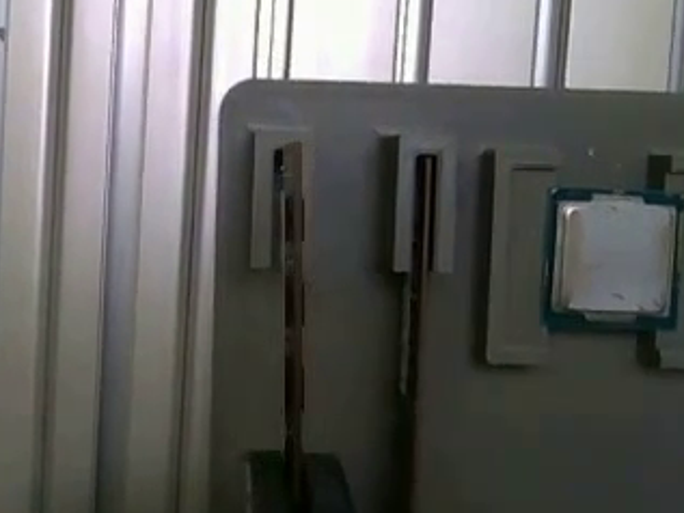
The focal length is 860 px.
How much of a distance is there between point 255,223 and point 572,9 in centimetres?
10.8

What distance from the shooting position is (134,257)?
0.780ft

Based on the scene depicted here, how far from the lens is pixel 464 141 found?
0.781ft

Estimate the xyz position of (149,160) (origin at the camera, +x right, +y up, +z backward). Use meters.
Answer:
(-0.054, 0.027, -0.235)

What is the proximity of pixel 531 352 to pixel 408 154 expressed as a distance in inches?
2.57

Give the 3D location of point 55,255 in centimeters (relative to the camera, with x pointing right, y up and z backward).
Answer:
(-8.1, 0.0, -23.4)

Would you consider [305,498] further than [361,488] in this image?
No

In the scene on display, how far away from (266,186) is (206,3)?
0.055 meters

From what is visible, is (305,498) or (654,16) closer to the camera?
(305,498)

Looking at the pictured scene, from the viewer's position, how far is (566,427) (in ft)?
0.826

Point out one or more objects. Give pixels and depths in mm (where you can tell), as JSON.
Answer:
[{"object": "ram", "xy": [292, 304]}, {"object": "grey tray", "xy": [575, 445], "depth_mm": 253}, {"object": "processor chip", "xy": [616, 255], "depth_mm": 236}]

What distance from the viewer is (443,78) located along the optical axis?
24.2 centimetres

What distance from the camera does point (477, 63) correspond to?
243mm

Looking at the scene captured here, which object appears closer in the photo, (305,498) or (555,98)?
(305,498)

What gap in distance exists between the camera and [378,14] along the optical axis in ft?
0.785

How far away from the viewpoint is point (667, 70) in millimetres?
251

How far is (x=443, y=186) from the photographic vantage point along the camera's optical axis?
0.713 ft
